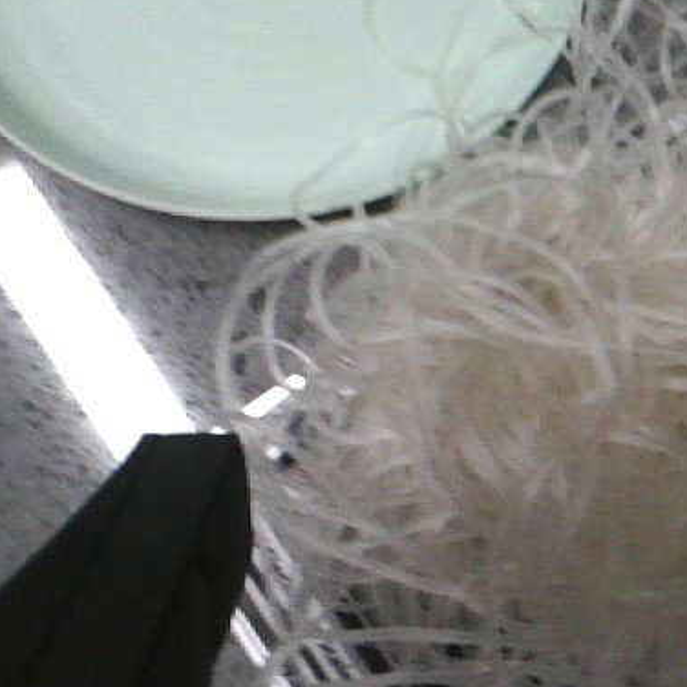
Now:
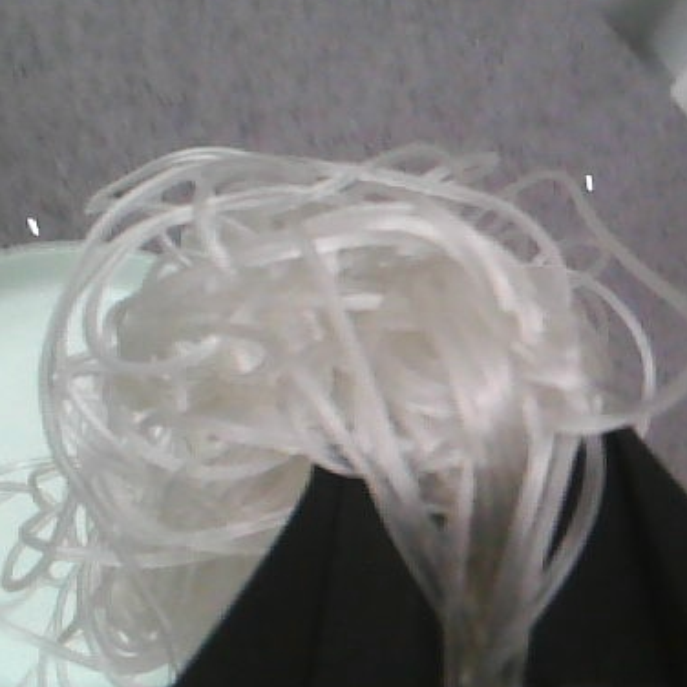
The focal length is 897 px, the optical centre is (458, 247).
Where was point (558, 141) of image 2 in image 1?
out of view
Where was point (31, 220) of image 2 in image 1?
out of view
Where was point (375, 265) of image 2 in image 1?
moved
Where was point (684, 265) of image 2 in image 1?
out of view
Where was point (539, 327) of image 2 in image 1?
moved
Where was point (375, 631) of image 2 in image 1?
on the gripper
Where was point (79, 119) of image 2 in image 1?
out of view
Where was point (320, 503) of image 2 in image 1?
on the gripper
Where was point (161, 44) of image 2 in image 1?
out of view
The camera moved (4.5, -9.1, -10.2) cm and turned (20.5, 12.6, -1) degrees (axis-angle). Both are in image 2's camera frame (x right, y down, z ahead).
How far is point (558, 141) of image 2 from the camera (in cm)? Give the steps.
Same point in image 1: out of view, so can't triangulate
Depth ≈ 52.9 cm
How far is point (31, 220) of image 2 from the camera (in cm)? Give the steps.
Same point in image 1: out of view, so can't triangulate
Depth ≈ 40.7 cm
